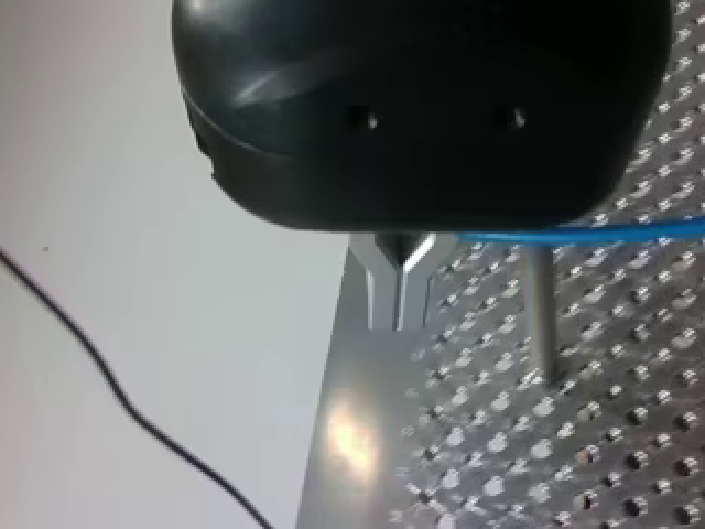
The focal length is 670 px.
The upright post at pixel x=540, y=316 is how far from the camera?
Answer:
253 mm
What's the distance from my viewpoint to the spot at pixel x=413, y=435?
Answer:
328 mm
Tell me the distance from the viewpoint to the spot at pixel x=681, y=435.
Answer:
296 mm
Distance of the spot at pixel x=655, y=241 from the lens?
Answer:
335 mm
